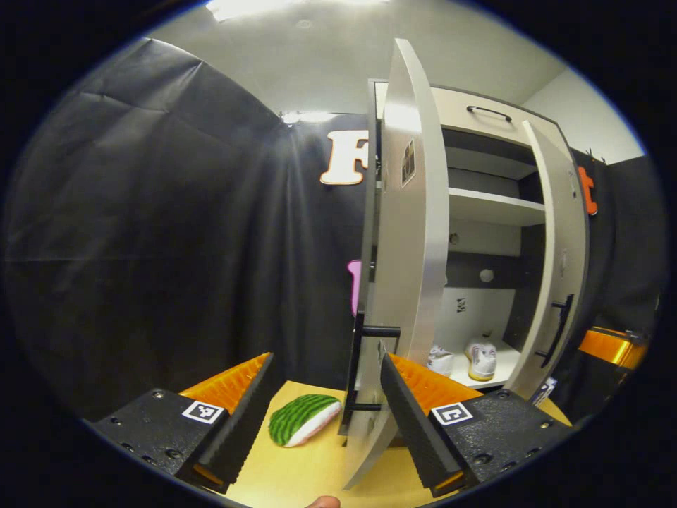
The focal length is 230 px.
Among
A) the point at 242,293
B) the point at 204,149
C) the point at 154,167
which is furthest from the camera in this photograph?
the point at 242,293

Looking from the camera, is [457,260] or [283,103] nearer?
[457,260]

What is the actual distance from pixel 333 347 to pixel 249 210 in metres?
0.675

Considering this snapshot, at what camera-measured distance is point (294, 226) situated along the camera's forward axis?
33.77 inches

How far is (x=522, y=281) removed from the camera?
1.661 ft

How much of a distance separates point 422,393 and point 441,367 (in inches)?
17.25

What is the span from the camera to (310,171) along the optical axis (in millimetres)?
859

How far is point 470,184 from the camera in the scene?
565 millimetres

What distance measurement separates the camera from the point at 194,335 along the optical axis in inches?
18.98

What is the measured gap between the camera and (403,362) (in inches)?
4.82

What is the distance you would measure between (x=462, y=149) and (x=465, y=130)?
95mm

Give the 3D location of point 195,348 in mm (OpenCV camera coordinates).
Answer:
(-388, 293, 474)

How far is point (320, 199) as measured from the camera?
84.8cm

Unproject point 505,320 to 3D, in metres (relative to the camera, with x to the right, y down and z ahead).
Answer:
(0.540, 0.240, 0.552)

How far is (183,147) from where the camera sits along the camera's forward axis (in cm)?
43.9

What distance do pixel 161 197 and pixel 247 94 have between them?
2.031 ft

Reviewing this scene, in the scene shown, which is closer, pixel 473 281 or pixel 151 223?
pixel 151 223

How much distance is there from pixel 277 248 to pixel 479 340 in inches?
31.31

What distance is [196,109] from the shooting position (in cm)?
43.7

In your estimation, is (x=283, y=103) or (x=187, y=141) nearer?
(x=187, y=141)

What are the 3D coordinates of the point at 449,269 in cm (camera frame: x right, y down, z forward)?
(30.9, 4.7, 57.3)

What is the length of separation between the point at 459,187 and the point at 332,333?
0.744 meters

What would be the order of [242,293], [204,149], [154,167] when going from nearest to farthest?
[154,167] → [204,149] → [242,293]
